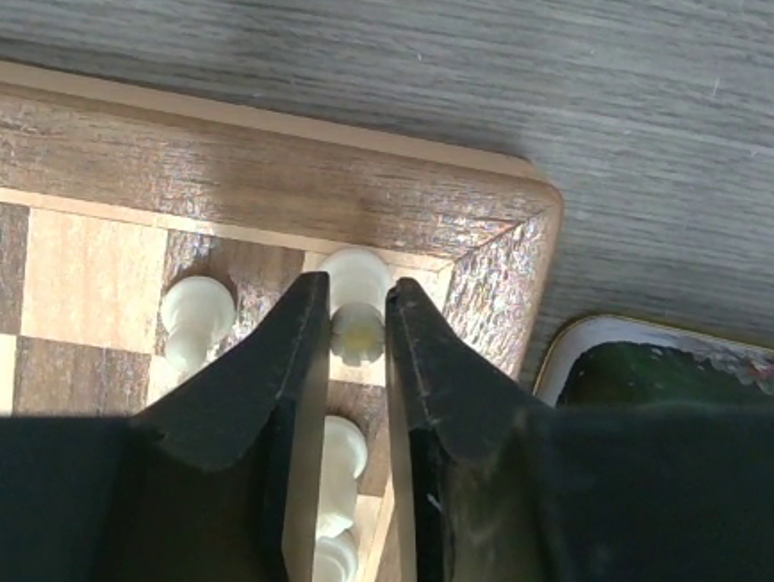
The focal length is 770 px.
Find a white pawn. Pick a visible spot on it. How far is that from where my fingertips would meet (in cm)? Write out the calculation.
Where the fingertips would meet: pixel (353, 292), depth ≈ 14.9 cm
White pawn: pixel (197, 309), depth ≈ 16.7 cm
Forward = object depth − fingertip depth = 16.7 − 14.9 = 1.8 cm
Right of the fingertips ≈ -3.4 cm
Down from the fingertips ≈ 0.6 cm
Distance = √(forward² + right² + down²) = √(1.8² + (-3.4)² + 0.6²) = 3.9 cm
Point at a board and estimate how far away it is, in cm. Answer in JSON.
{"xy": [86, 190], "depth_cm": 16.2}
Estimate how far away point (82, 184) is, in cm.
16.1
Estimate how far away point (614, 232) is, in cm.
20.0
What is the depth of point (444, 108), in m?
0.187
